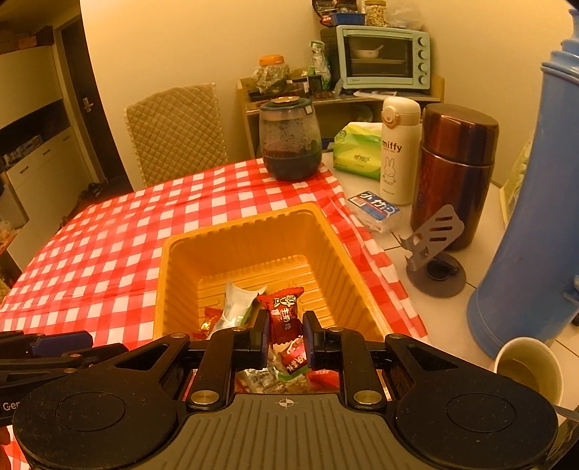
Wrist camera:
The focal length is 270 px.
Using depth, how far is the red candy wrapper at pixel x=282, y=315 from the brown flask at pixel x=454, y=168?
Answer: Just about 0.297 m.
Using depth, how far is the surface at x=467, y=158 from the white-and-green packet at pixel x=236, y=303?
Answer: Just about 0.334 m.
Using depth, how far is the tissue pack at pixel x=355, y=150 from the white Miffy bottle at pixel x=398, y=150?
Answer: Just about 0.156 m.
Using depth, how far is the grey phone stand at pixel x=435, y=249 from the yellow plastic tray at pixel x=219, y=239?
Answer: Just about 0.271 m.
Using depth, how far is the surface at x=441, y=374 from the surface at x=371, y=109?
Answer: Just about 1.244 m.
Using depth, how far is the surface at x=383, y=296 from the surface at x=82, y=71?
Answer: Just about 3.490 m.
